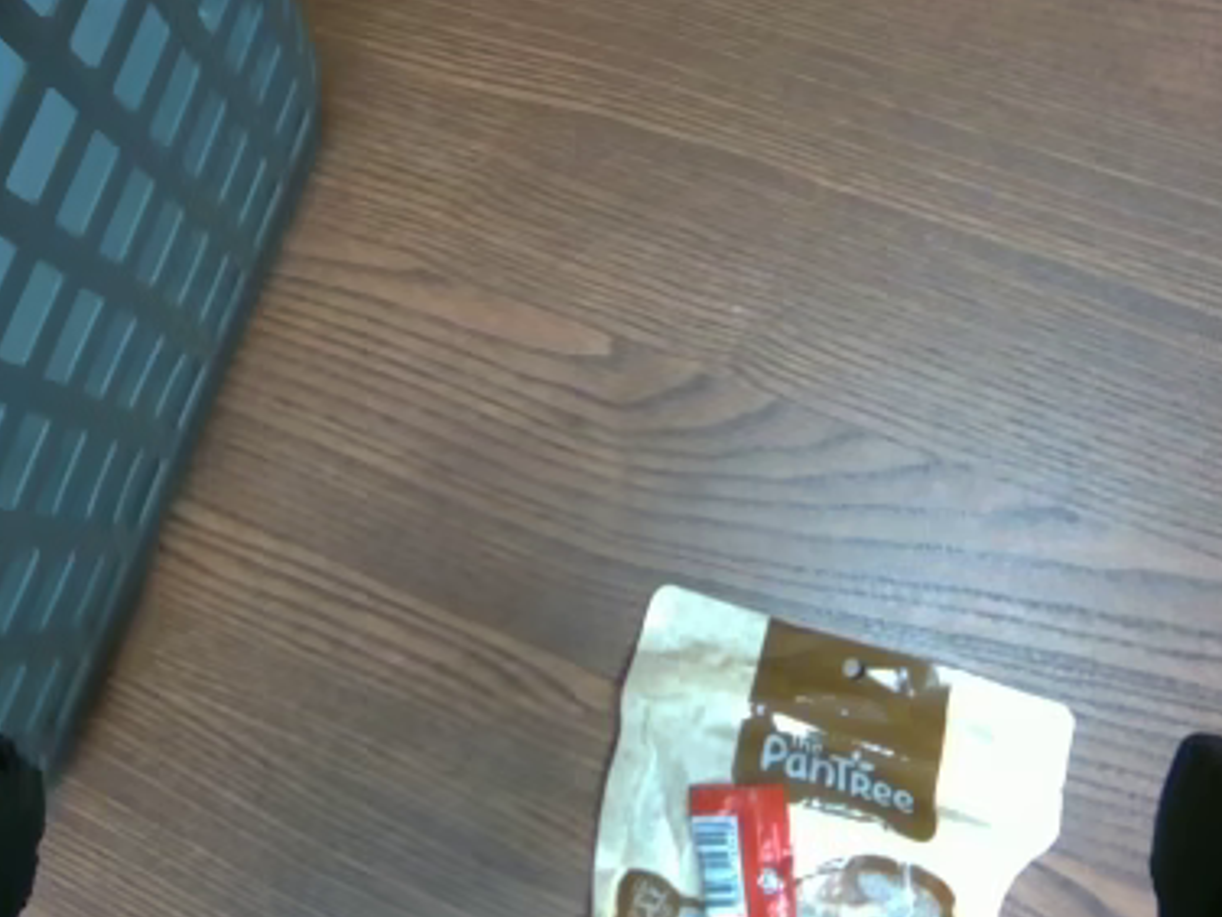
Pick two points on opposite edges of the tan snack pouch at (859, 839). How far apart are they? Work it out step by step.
Physical size ≈ 14.5 cm
Endpoints: (604, 792), (1020, 869)
Apparent size = √((1020 − 604)² + (869 − 792)²) = 423 px
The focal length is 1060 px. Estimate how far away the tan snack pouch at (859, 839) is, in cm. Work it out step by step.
Depth = focal length × physical size / apparent size = 1060 × 14.5 / 423 = 36.3 cm
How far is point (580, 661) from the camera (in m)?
0.397
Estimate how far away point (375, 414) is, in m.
0.420
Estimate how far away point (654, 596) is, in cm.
39.9
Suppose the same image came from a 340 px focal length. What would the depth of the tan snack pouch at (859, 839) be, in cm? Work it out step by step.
Depth = focal length × physical size / apparent size = 340 × 14.5 / 423 = 11.7 cm
